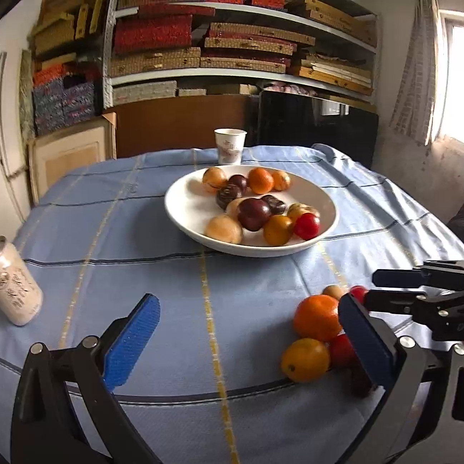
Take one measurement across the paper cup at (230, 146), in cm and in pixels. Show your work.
Real size ≈ 6.3 cm
Endpoints: (216, 146), (243, 146)
Size in the image = 243 - 216 = 27 px
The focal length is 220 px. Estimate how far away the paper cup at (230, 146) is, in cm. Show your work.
Distance = focal length · real size / size in the image = 220 · 6.3 / 27 = 51.3 cm
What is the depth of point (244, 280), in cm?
23.4
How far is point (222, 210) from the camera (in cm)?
33.4
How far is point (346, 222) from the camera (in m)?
0.348
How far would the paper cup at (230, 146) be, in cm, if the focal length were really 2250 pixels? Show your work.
Distance = focal length · real size / size in the image = 2250 · 6.3 / 27 = 525.0 cm
